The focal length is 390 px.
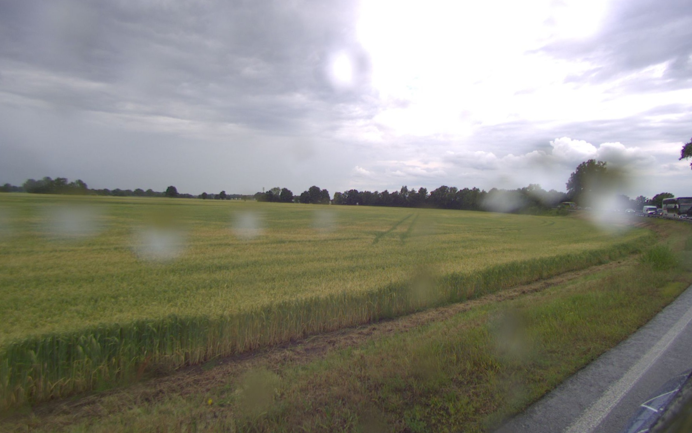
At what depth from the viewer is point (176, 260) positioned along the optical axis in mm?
12477

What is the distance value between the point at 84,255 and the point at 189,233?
10.8 metres

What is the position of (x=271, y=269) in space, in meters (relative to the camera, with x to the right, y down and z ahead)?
(-2.15, 1.47, 11.16)

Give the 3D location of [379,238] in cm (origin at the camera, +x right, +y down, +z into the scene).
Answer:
(218, 139, 2534)

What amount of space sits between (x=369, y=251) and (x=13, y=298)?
11906 millimetres

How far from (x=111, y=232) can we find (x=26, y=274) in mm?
15315

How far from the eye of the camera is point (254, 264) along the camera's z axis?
12151mm

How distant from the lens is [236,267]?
1127 centimetres

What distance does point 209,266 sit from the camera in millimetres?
11404

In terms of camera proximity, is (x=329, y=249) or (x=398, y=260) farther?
(x=329, y=249)

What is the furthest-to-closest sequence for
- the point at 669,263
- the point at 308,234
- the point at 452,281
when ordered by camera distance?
the point at 308,234
the point at 669,263
the point at 452,281

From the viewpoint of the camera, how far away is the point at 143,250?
594 inches

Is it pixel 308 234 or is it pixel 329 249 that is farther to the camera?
pixel 308 234

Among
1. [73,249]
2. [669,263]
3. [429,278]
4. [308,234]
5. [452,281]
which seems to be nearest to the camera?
[429,278]

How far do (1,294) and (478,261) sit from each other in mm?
13248

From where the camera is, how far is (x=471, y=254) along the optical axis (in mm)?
16305

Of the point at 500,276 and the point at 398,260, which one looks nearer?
the point at 500,276

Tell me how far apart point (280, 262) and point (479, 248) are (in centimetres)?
1092

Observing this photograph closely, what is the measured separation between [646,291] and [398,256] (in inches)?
329

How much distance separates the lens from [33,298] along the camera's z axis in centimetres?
720

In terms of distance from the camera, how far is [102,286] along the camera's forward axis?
8.20 meters

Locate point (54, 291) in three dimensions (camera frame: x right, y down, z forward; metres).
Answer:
(-5.79, 1.43, 7.64)

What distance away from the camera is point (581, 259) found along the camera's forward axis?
54.3 ft
